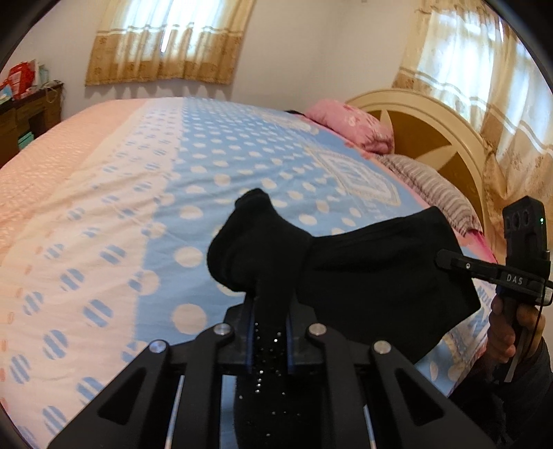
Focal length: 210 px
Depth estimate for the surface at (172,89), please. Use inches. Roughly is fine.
roughly 62 in
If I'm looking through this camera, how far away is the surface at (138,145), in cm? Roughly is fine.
roughly 39 cm
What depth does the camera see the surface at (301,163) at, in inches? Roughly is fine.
roughly 21 in
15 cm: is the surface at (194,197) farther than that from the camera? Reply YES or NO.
YES
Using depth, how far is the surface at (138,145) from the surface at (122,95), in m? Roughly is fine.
roughly 1.92 m
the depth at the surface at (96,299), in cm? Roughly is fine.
roughly 14 cm
